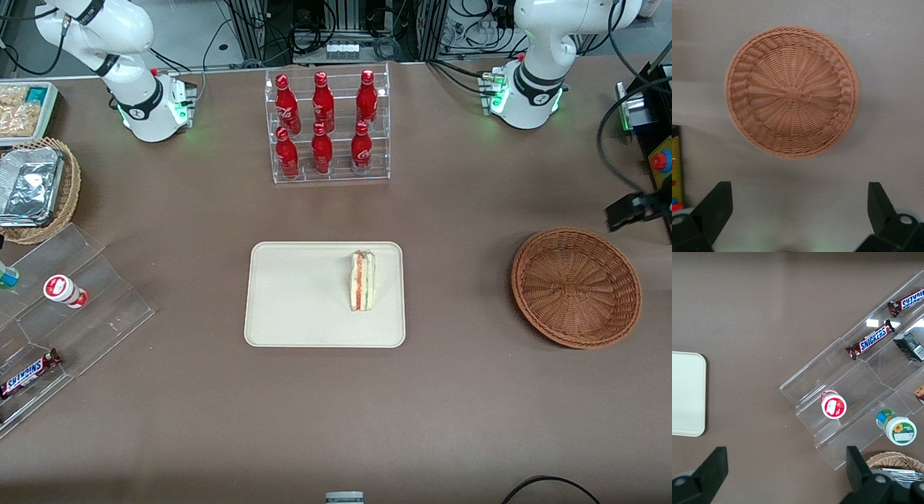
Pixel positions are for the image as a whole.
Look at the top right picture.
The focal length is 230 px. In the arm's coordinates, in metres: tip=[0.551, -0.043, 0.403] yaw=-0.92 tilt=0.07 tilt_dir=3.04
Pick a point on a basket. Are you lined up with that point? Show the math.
Basket: pixel (792, 90)
Spot straight below the gripper: (820, 98)
Offset right in the picture ≈ -0.064 m
Offset up in the picture ≈ 0.018 m
Picture right, in the arm's axes = (cos(yaw), sin(yaw)) = (cos(-0.92), sin(-0.92)) = (0.606, -0.796)
Picture up, in the arm's axes = (-sin(yaw), cos(yaw)) = (0.796, 0.606)
Move = offset right × picture right + offset up × picture up = -0.064 × (0.606, -0.796) + 0.018 × (0.796, 0.606) = (-0.024, 0.062) m
Target = tip + move = (0.551, -0.043) + (-0.024, 0.062) = (0.527, 0.019) m
Distance to move = √((-0.024)² + 0.062²) = 0.066 m
Lined up (within 0.02 m)? 0.066 ≥ 0.02, so no
